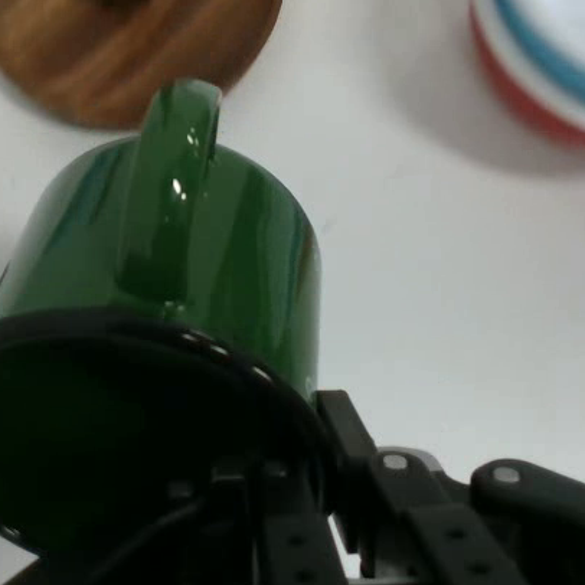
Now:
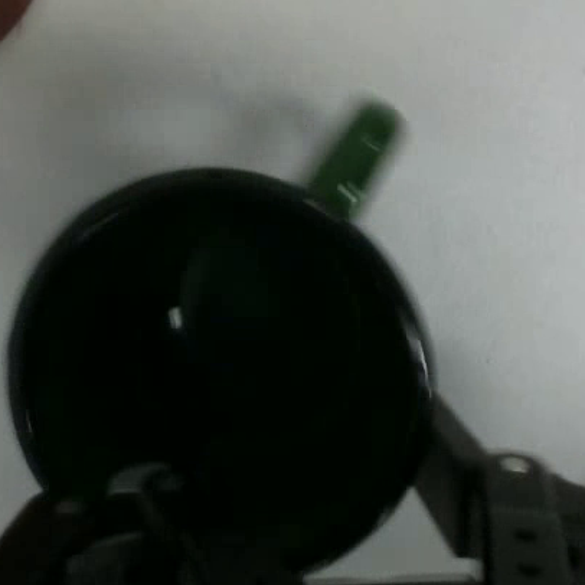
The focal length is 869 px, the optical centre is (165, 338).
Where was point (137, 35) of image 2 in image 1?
hidden
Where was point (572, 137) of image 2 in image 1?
out of view
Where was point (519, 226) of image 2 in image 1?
out of view
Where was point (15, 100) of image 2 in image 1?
out of view
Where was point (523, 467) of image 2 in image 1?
on the gripper
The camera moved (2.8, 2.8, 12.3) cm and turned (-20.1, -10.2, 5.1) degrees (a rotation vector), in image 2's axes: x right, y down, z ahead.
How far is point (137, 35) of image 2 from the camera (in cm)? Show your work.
In image 1: hidden, so can't triangulate
Depth by eye: about 25.0 cm
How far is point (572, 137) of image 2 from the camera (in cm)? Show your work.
In image 1: out of view, so can't triangulate
Depth by eye: about 23.3 cm
